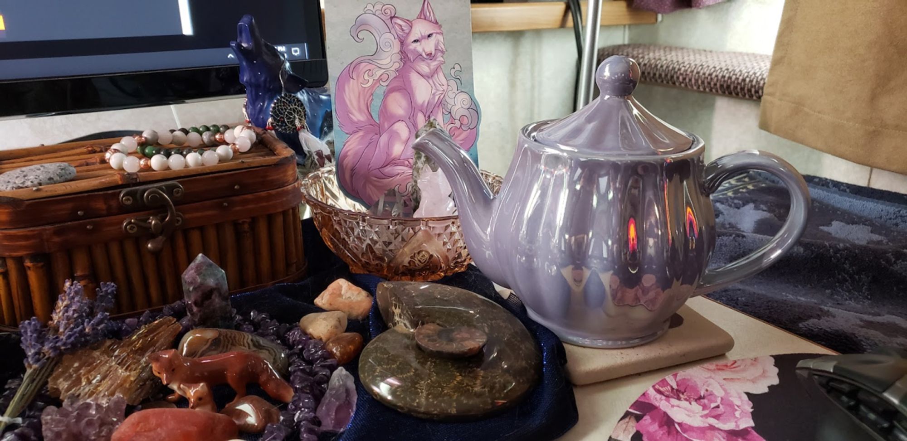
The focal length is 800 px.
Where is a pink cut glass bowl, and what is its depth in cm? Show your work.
Pixel: (385, 234)
Opposite edges: (304, 200), (470, 259)
Apparent span = √((470 - 304)² + (259 - 200)²) = 176 px
True span ≈ 12.0 cm
Distance from the camera = focal length · true span / apparent span = 800 · 12.0 / 176 = 54.5 cm
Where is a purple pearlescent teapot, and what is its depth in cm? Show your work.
Pixel: (606, 216)
Opposite edges: (459, 210), (804, 224)
Apparent span = √((804 - 459)² + (224 - 210)²) = 345 px
True span ≈ 19.0 cm
Distance from the camera = focal length · true span / apparent span = 800 · 19.0 / 345 = 44.1 cm
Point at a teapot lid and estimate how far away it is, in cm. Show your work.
Pixel: (615, 119)
Opposite edges: (540, 128), (693, 139)
Apparent span = √((693 - 540)² + (139 - 128)²) = 153 px
True span ≈ 8.5 cm
Distance from the camera = focal length · true span / apparent span = 800 · 8.5 / 153 = 44.4 cm
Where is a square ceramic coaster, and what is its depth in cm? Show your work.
Pixel: (653, 352)
Opposite edges: (568, 372), (729, 334)
Apparent span = √((729 - 568)² + (372 - 334)²) = 165 px
True span ≈ 9.7 cm
Distance from the camera = focal length · true span / apparent span = 800 · 9.7 / 165 = 47.0 cm
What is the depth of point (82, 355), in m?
0.424
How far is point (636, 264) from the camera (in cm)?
42.6
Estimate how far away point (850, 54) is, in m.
0.823
